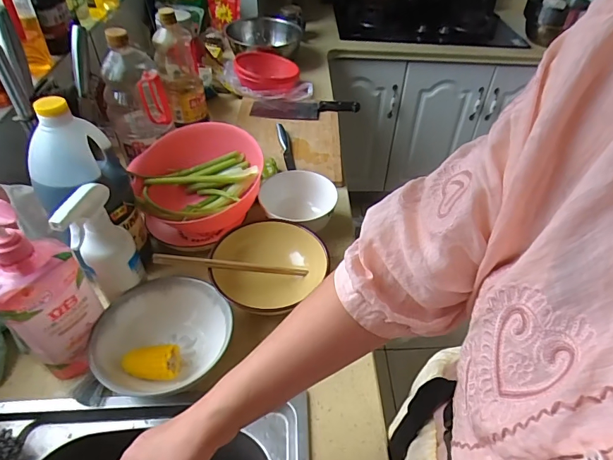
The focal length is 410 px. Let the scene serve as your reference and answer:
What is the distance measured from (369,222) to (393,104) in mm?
1361

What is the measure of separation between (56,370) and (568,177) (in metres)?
0.61

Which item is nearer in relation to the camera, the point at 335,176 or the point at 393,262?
the point at 393,262

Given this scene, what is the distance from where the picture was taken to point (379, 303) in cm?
32.4

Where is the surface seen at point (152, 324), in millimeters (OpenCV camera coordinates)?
(-217, 133, 596)

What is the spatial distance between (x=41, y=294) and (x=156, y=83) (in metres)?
0.40

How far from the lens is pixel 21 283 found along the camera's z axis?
1.508ft

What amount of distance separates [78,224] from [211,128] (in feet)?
0.95

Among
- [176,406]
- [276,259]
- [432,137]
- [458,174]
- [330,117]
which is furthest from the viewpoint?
[432,137]

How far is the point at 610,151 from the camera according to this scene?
0.18m

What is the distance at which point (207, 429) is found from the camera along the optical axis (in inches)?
13.38

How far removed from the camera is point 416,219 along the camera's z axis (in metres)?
0.32

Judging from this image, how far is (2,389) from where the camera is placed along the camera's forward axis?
1.833 ft

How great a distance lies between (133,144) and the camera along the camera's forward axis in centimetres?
74.5

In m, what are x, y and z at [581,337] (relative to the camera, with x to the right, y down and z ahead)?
(0.137, 0.054, 0.196)

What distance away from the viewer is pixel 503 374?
8.98 inches

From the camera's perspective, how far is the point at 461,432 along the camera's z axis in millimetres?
303

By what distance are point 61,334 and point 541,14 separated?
1.85 m

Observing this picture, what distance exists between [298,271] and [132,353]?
26.3 centimetres

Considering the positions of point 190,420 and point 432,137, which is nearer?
point 190,420

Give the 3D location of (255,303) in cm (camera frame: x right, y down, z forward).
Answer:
(-8.0, 11.5, 65.2)

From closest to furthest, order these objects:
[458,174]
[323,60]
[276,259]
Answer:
[458,174], [276,259], [323,60]

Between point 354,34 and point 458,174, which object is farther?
point 354,34
